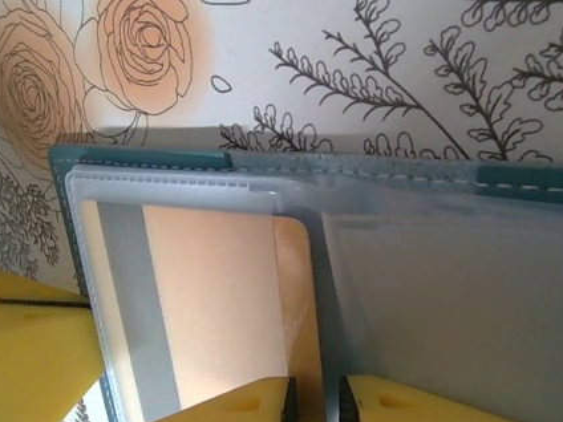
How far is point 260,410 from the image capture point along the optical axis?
3.02 inches

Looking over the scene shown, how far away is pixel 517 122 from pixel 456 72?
0.011 meters

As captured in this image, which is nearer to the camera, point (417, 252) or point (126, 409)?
point (417, 252)

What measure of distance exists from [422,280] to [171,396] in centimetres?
6.8

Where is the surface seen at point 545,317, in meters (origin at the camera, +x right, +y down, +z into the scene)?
(0.034, 0.014, 0.064)

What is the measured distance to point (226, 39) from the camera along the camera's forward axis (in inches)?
3.53

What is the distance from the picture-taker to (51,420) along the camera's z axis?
0.114 metres

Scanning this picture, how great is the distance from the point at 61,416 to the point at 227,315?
0.050 m

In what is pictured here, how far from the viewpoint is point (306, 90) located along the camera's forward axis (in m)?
0.084

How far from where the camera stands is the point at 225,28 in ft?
0.292

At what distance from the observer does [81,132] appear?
0.397 ft

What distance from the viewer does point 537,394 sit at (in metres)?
0.068

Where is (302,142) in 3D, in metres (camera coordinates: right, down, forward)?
(0.004, -0.012, 0.087)

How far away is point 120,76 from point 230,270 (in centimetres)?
4.7

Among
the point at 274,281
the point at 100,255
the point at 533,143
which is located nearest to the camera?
the point at 533,143

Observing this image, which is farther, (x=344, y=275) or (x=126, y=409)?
(x=126, y=409)

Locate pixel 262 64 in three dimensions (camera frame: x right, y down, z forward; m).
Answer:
(-0.003, -0.025, 0.087)

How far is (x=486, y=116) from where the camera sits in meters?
0.069

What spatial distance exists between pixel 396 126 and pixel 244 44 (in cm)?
3.0

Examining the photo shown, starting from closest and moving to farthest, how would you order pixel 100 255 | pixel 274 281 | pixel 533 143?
pixel 533 143, pixel 274 281, pixel 100 255

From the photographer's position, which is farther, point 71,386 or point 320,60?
point 71,386

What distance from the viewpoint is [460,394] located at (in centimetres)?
7.6
